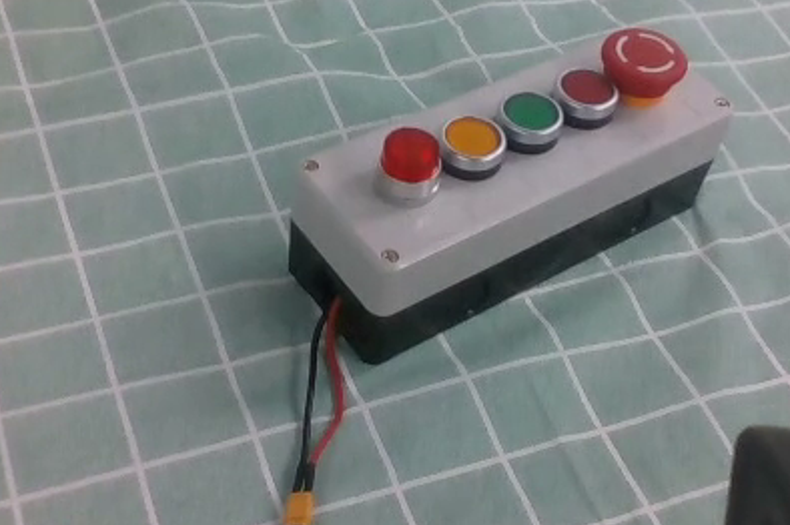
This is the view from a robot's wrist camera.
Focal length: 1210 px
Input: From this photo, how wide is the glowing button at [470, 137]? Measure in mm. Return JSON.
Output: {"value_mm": 25}
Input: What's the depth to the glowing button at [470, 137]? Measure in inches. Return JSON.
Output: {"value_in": 20.2}
